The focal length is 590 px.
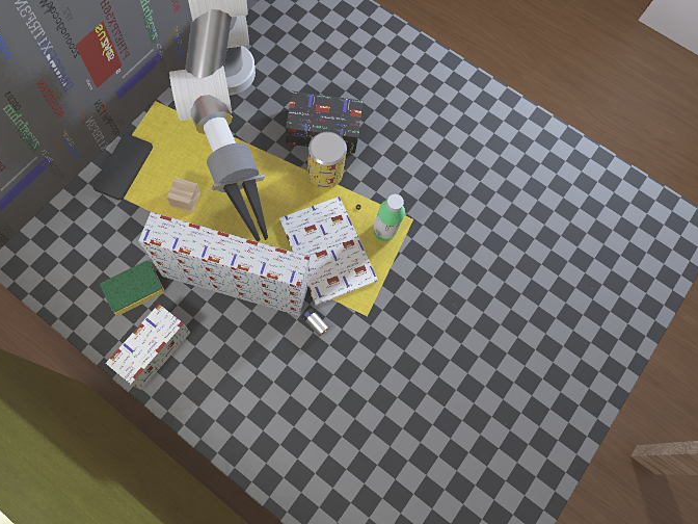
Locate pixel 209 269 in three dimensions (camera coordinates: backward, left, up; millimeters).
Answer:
(-1014, 242, -13)

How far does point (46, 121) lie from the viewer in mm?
1286

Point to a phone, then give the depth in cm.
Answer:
(123,166), 120.7 cm

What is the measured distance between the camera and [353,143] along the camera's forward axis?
1.240m

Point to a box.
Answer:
(322,119)

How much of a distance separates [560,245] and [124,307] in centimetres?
87.5

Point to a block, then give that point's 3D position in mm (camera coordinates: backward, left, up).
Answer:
[183, 194], at (-1157, 328, 133)

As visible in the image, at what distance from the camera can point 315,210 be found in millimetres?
1211

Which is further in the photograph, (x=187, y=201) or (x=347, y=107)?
(x=347, y=107)

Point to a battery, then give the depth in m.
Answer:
[315, 321], 1.119 m

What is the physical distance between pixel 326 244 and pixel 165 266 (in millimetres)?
316

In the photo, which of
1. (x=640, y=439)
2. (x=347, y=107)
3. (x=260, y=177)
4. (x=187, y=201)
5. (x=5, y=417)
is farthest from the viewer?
(x=640, y=439)

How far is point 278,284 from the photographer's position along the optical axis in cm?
98.3

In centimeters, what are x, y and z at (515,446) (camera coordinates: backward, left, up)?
(-110.2, -30.3, -33.6)

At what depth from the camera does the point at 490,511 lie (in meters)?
1.061

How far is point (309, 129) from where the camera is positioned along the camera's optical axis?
1.212m

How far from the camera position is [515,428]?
1113 mm

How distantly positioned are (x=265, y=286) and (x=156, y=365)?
10.04 inches

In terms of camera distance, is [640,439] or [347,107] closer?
[347,107]

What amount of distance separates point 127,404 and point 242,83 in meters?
1.217

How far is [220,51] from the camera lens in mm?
1064
